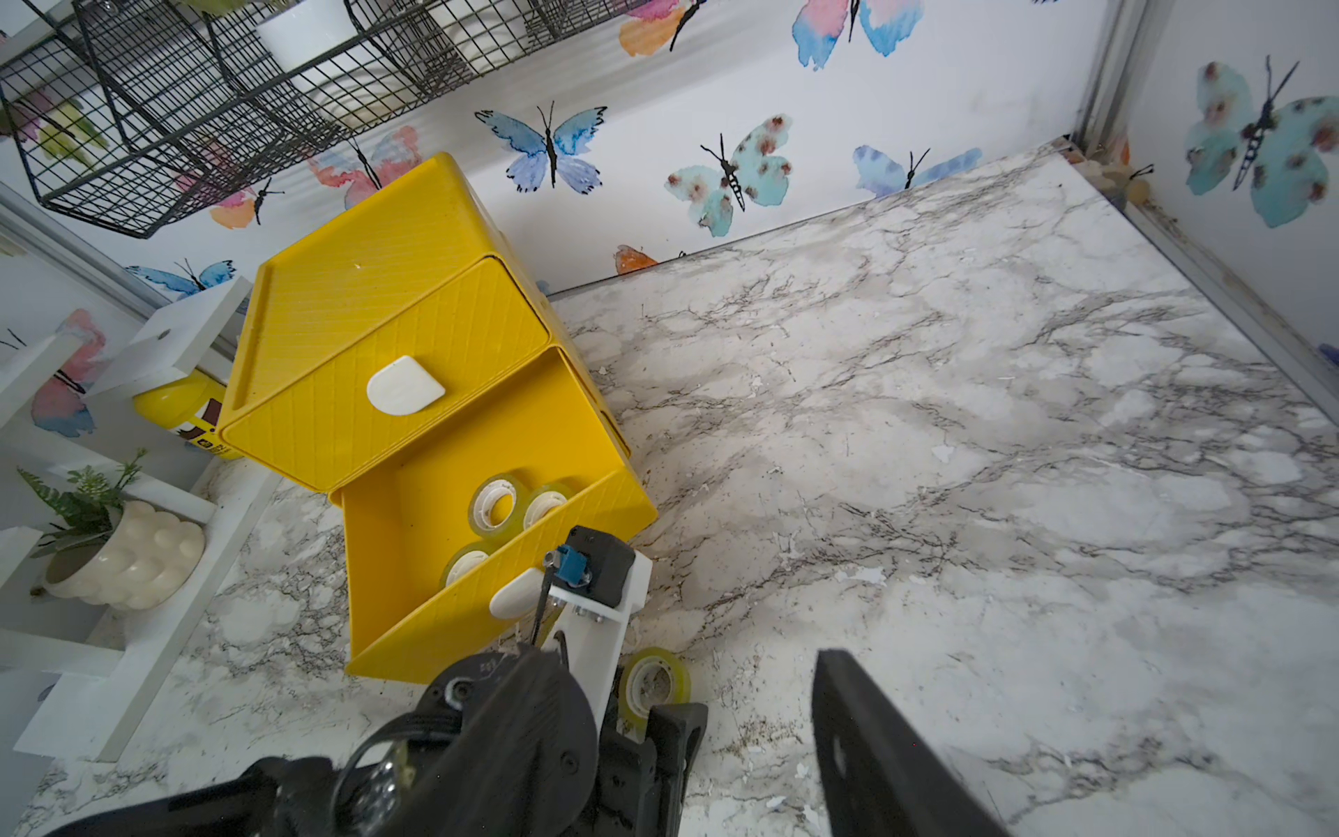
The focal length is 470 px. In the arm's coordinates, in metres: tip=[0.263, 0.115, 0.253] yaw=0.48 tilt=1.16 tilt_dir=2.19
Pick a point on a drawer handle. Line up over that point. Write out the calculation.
Drawer handle: at (402, 388)
Spot straight below the gripper: (806, 770)
Error right in the image ≈ -0.195 m
Error up in the image ≈ 0.171 m
Image right, in the arm's axes = (cos(yaw), sin(yaw)) = (cos(0.48), sin(0.48)) = (0.887, 0.462)
Image up, in the arm's axes = (-sin(yaw), cos(yaw)) = (-0.462, 0.887)
Move = error right × image right + error up × image up = -0.195 × (0.887, 0.462) + 0.171 × (-0.462, 0.887) = (-0.252, 0.062) m
Goal = tip + move = (0.263, 0.115) + (-0.252, 0.062) = (0.011, 0.177) m
Distance to move = √((-0.252)² + 0.062²) = 0.260 m
Lined up to begin with (within 0.02 m)? 0.260 ≥ 0.02, so no
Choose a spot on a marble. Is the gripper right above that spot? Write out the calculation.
Marble: at (983, 469)
Spot straight below the gripper: (806, 770)
Error right in the image ≈ 0.155 m
Error up in the image ≈ 0.165 m
Image right, in the arm's axes = (cos(yaw), sin(yaw)) = (cos(0.48), sin(0.48)) = (0.887, 0.462)
Image up, in the arm's axes = (-sin(yaw), cos(yaw)) = (-0.462, 0.887)
Move = error right × image right + error up × image up = 0.155 × (0.887, 0.462) + 0.165 × (-0.462, 0.887) = (0.061, 0.218) m
Goal = tip + move = (0.263, 0.115) + (0.061, 0.218) = (0.324, 0.333) m
Distance to move = √(0.061² + 0.218²) = 0.226 m
Lined up (within 0.02 m)? 0.226 ≥ 0.02, so no
